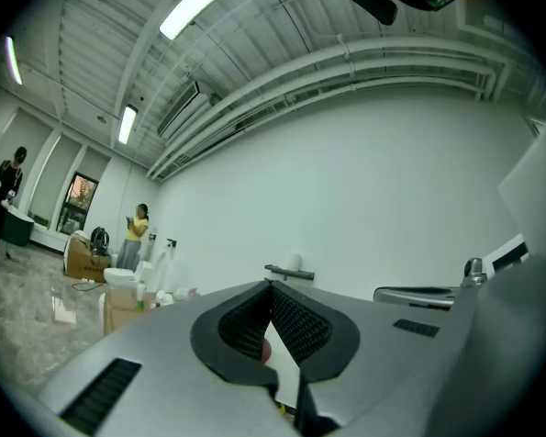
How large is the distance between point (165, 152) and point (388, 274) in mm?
3523

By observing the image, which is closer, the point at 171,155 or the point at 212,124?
the point at 212,124

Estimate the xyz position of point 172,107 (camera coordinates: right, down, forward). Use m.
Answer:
(-1.456, -1.617, 1.413)

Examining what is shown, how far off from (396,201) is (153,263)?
367.8 centimetres

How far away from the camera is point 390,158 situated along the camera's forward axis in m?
0.768

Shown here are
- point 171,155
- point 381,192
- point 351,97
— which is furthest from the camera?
point 171,155

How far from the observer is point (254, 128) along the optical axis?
170.3 centimetres

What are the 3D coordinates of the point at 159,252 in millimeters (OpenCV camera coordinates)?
(-2178, 676, 2174)

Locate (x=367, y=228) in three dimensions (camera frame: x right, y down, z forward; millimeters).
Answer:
(572, 61, 750)

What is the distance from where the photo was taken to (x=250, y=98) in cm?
149.4

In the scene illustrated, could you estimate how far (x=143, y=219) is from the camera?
2.217 meters

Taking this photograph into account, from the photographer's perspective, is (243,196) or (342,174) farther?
(243,196)

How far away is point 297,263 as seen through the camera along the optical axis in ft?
2.733

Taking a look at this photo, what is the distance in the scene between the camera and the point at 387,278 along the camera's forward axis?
24.10 inches

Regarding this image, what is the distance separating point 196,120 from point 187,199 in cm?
122.8

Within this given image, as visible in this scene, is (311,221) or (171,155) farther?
(171,155)

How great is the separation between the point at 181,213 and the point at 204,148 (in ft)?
3.977

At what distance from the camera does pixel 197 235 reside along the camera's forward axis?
5.247 ft

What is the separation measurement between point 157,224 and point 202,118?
2.556m

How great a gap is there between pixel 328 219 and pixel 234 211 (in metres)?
0.909

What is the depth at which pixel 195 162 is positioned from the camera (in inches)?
94.22

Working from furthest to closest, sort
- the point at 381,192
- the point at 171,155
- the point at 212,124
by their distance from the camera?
the point at 171,155 → the point at 212,124 → the point at 381,192

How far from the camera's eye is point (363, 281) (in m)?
0.675
